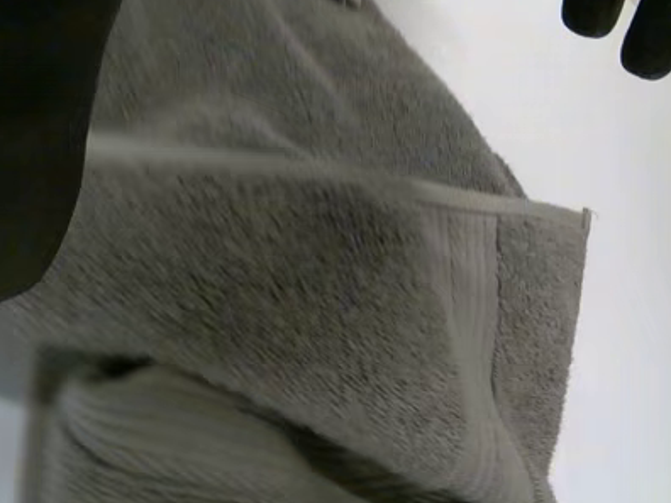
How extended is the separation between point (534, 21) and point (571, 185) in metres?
0.153

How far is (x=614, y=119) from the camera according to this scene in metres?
0.569

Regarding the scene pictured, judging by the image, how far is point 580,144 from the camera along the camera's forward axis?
0.506m

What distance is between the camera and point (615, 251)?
0.483 meters

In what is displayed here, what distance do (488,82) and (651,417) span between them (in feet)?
0.829

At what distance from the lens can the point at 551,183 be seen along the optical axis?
0.455m

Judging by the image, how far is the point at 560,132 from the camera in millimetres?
491

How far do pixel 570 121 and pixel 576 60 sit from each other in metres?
0.086

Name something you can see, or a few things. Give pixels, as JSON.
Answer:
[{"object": "towel", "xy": [310, 281]}]

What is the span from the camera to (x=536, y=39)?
520 millimetres

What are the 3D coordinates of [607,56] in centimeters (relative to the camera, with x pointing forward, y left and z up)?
(60.8, -25.8, 18.5)

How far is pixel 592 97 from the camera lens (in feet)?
1.810

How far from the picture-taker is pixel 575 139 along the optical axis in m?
0.505

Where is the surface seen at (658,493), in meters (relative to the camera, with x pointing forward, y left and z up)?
(0.412, -0.204, -0.153)
